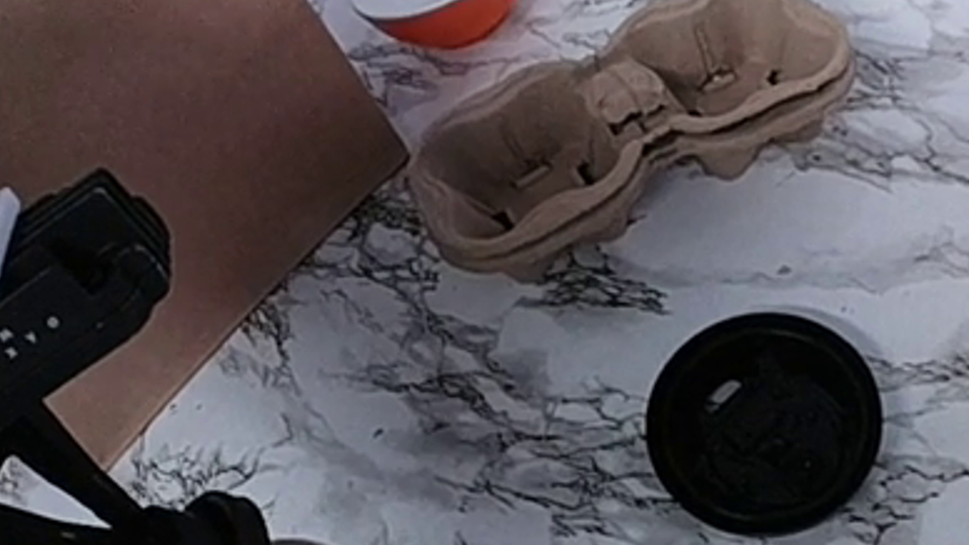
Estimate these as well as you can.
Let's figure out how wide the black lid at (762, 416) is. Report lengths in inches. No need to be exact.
3 inches.
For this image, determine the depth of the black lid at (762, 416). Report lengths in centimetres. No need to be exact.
33 centimetres.
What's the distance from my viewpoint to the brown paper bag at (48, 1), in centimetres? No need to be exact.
30 centimetres.
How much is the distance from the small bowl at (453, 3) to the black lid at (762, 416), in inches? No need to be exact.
12 inches.
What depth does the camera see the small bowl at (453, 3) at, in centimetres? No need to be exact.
46 centimetres.
